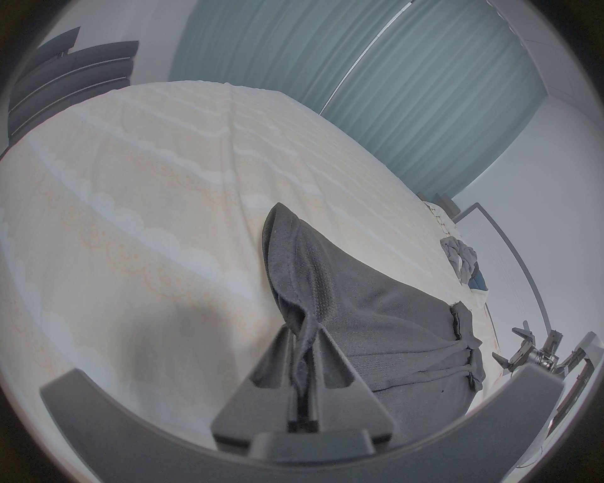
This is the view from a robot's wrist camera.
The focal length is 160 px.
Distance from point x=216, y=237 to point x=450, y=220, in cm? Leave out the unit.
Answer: 157.4
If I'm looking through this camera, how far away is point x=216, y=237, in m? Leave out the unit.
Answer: 0.096
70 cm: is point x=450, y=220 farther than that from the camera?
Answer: yes
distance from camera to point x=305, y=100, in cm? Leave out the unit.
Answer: 109.2
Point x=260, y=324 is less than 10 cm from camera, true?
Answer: yes
